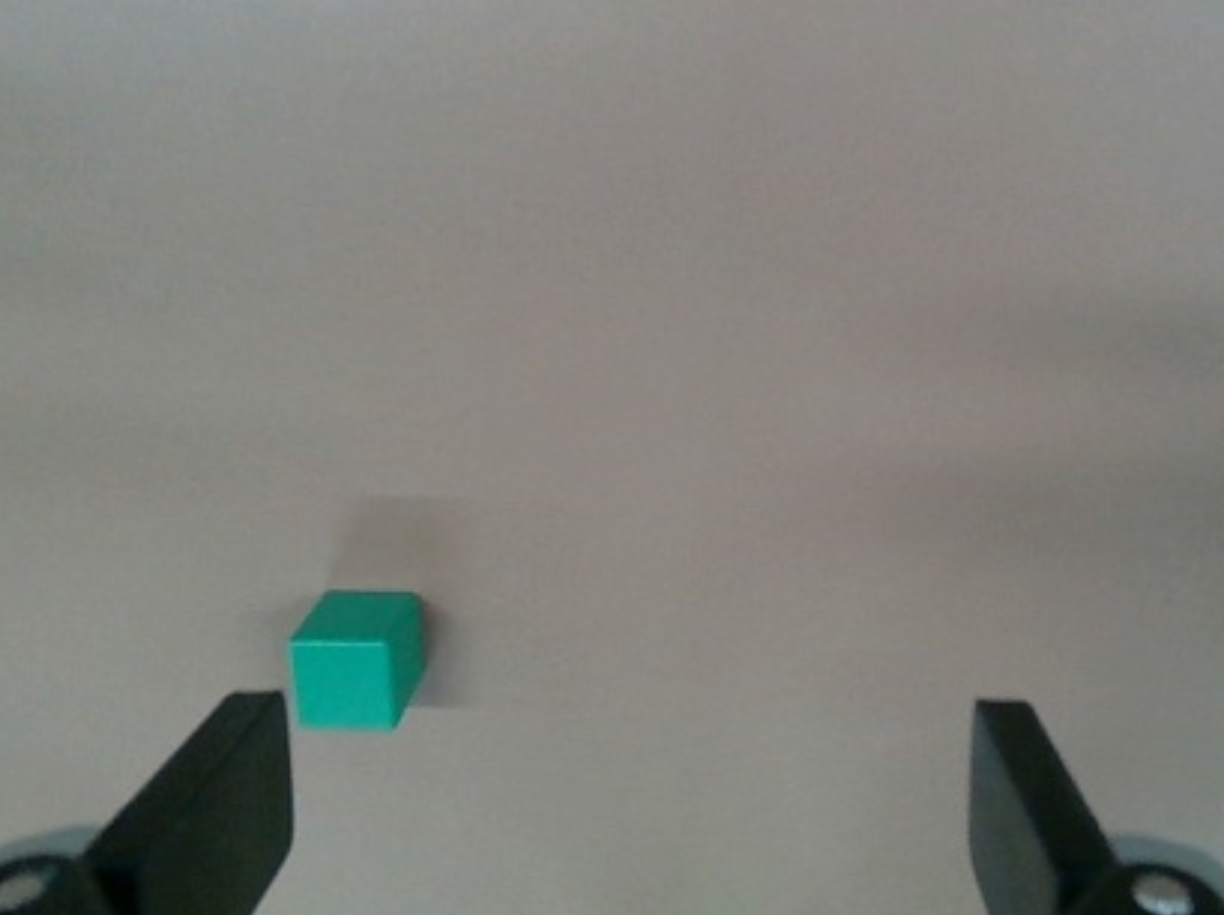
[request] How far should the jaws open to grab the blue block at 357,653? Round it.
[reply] 6 centimetres
